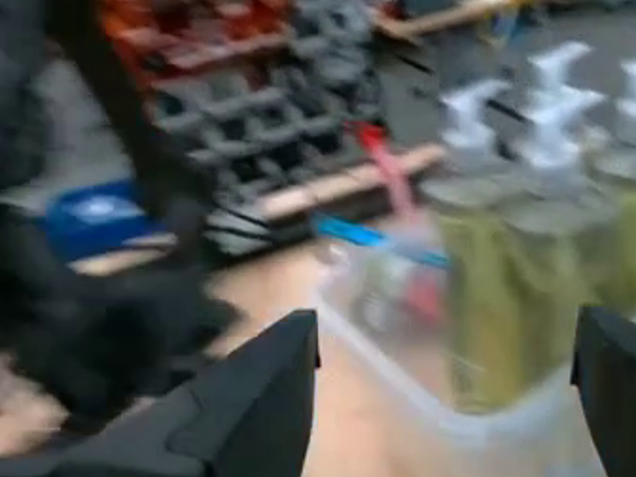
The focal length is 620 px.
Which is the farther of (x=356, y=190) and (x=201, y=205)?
(x=356, y=190)

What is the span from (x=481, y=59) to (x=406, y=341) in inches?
149.40

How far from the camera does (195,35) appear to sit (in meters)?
2.278

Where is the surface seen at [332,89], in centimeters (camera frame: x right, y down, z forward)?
(6.3, -58.2, 238.2)

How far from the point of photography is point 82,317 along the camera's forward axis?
0.327 meters

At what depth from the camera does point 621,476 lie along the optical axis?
85 millimetres

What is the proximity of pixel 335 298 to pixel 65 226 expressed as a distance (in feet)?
7.520

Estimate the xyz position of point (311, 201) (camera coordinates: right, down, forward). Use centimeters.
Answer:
(-0.6, -5.1, 84.4)

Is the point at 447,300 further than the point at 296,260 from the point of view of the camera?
No

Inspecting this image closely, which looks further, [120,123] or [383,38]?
[383,38]

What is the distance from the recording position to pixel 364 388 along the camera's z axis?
521 millimetres

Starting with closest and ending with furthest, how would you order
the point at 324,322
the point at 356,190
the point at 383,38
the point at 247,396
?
the point at 247,396 → the point at 324,322 → the point at 356,190 → the point at 383,38

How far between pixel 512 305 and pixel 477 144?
0.328 feet

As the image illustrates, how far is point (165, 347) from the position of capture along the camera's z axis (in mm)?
342

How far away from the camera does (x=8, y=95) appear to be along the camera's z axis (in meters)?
0.341

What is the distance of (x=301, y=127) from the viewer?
7.851ft

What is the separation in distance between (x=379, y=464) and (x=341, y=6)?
205.0 cm

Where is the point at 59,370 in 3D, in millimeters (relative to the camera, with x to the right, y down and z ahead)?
(-128, 66, 321)

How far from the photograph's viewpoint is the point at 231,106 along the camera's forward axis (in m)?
2.310

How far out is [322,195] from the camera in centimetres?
85.1

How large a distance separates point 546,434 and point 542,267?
8.3 cm

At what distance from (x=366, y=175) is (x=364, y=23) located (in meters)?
1.560

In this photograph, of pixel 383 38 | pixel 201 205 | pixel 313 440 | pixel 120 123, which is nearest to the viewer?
pixel 313 440
